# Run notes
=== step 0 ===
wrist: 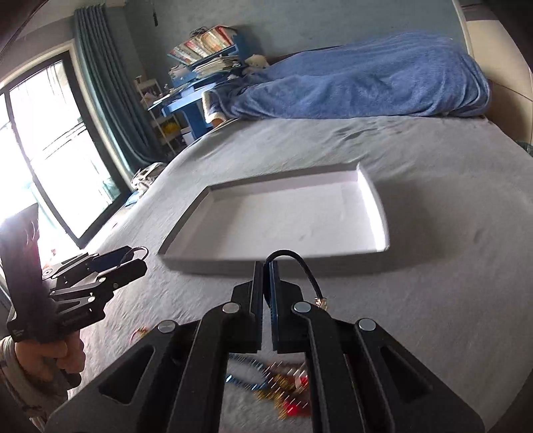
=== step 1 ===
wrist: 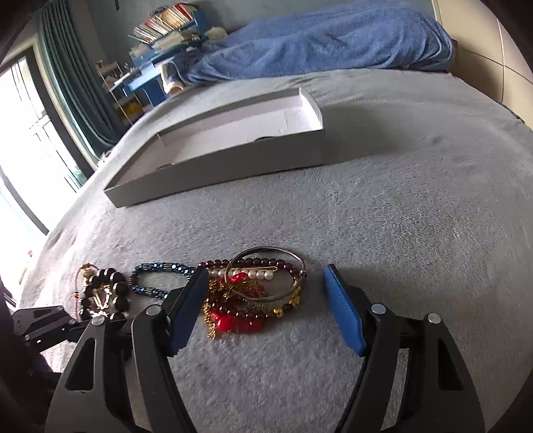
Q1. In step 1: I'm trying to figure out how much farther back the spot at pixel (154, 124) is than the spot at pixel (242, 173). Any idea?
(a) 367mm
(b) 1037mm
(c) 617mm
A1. a

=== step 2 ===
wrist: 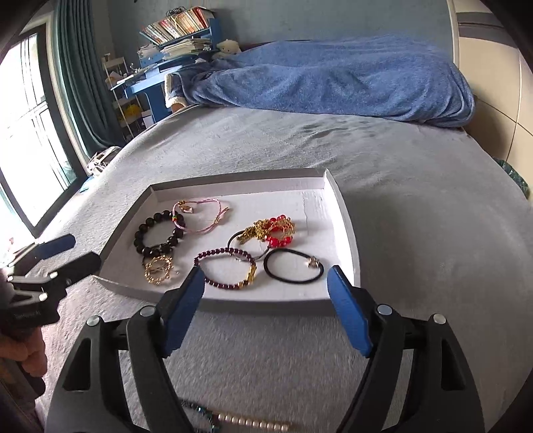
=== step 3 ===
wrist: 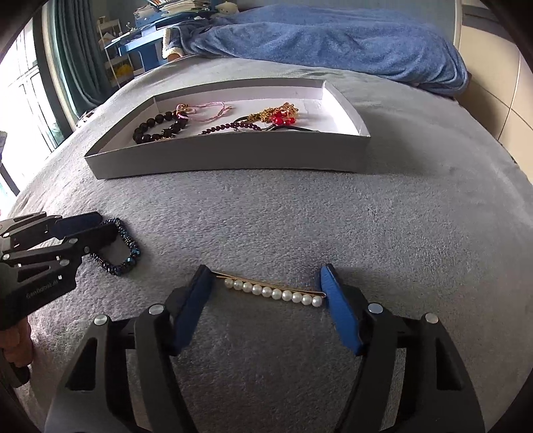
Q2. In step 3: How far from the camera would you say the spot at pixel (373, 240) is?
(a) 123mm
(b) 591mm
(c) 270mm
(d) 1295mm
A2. a

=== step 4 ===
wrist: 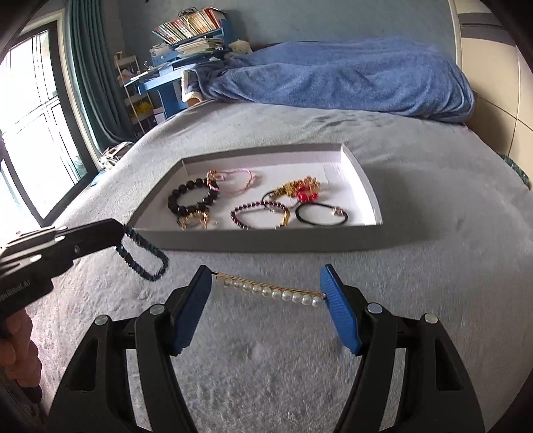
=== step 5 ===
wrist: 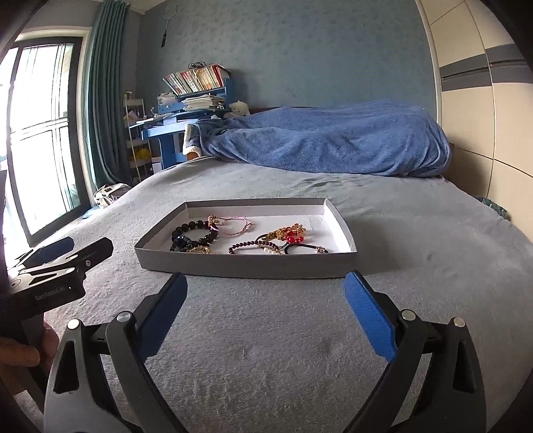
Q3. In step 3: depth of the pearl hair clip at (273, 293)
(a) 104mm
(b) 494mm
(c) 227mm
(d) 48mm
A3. a

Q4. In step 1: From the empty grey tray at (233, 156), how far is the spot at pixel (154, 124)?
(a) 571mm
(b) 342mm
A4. a

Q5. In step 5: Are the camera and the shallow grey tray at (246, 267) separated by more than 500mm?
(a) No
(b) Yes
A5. a

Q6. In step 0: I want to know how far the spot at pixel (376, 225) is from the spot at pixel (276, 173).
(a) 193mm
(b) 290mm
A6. a

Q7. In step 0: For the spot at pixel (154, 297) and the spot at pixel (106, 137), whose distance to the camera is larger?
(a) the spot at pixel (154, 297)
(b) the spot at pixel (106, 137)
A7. b

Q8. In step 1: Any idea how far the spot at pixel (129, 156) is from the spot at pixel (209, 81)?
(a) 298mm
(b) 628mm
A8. b

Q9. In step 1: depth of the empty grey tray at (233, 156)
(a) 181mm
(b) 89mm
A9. a

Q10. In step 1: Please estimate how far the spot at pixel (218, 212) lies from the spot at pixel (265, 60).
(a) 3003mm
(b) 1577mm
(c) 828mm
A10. c

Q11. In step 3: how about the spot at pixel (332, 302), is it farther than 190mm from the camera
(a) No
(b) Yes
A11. a

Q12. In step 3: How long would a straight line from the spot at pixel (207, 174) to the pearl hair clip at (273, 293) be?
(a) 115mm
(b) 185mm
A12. a

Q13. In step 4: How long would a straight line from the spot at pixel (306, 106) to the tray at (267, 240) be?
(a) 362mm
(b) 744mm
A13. b

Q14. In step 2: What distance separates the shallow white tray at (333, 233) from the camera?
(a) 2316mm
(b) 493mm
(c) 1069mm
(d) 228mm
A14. d

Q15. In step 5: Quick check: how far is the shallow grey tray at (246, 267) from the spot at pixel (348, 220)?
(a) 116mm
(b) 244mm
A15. b

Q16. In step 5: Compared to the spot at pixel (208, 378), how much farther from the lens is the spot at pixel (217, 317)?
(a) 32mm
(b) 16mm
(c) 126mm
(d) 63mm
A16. d

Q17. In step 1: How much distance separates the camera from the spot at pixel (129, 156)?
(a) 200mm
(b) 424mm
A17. b

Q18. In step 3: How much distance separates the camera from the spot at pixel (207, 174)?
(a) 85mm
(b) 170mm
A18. b

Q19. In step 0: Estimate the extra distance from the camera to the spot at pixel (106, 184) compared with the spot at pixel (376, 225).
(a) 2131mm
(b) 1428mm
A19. b

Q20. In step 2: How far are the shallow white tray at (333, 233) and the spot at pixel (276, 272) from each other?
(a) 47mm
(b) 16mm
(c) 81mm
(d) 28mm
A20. c

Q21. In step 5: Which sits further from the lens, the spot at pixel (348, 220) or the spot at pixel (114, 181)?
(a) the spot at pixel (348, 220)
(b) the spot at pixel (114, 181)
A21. b

